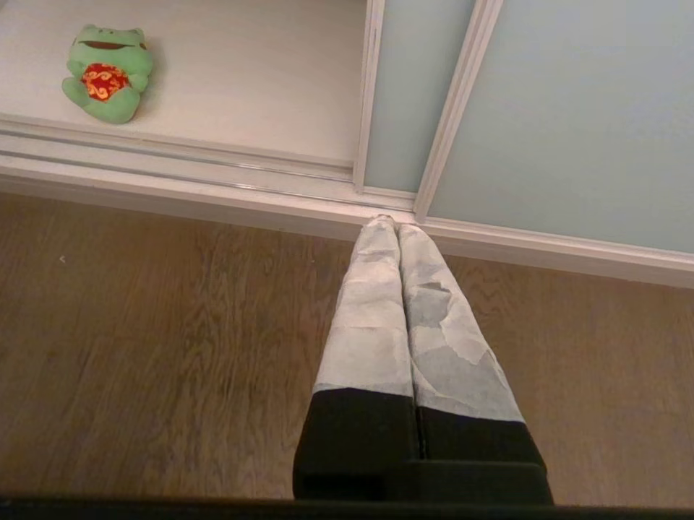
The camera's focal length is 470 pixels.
### How big is the depth gap between the point at column 280, row 193 and the point at column 603, row 59 (mm)?
292 mm

### Depth of the point at column 207, row 389 from the viewer (mm)?
669 mm

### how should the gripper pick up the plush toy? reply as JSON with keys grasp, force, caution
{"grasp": "close the fingers around the middle of the body", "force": "gentle, it is soft and will compress", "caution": "keep clear of the sliding door frame and the raised track"}

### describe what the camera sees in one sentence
A gripper with pale, tape-like wrapped fingers points down over a brown wood floor toward a white cabinet with sliding frosted panels, where a green plush frog lies inside the open section.

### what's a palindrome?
It's a word or phrase that reads the same forwards and backwards, like "level".

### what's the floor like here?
brown wood-grain floor

### what depth is the frog @ column 106, row 73 at
Use mm.
731 mm

